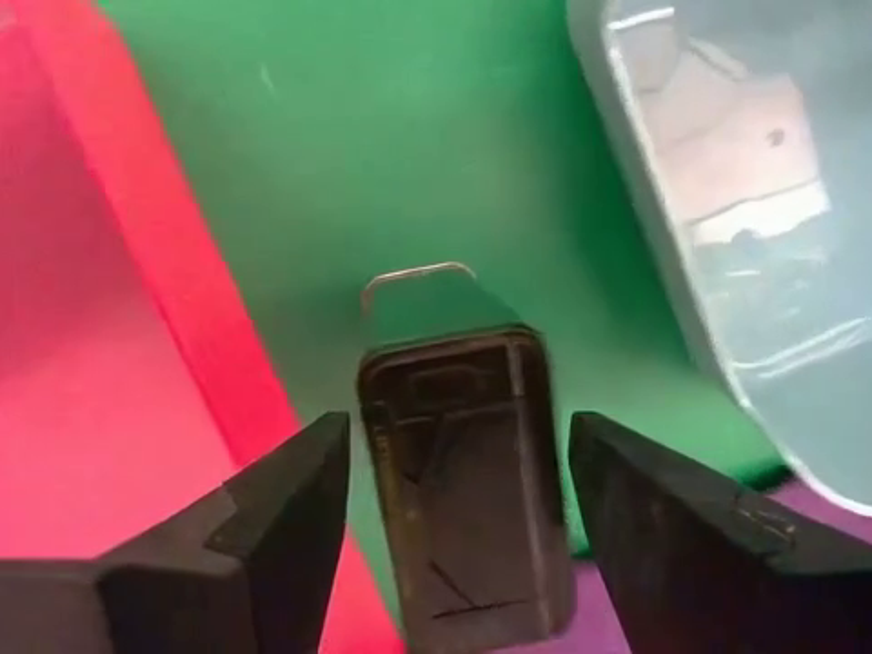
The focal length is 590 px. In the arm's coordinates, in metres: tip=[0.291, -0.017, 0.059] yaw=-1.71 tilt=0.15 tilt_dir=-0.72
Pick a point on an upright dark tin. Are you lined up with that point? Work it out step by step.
Upright dark tin: pixel (462, 462)
Going straight down, the gripper lands at: (463, 435)
Error right in the picture: about 0.000 m
Error up in the picture: about -0.005 m
Picture right, in the arm's axes = (cos(yaw), sin(yaw)) = (cos(-1.71), sin(-1.71)) = (-0.139, -0.990)
Picture up, in the arm's axes = (-sin(yaw), cos(yaw)) = (0.990, -0.139)
Move = error right * picture right + error up * picture up = 0.000 * (-0.139, -0.990) + (-0.005) * (0.990, -0.139) = (-0.005, 0.001) m
Goal = tip + move = (0.291, -0.017) + (-0.005, 0.001) = (0.286, -0.016) m
Distance to move = sqrt((-0.005)^2 + 0.001^2) = 0.005 m
Lined up (within 0.02 m)? 0.005 < 0.02, so yes
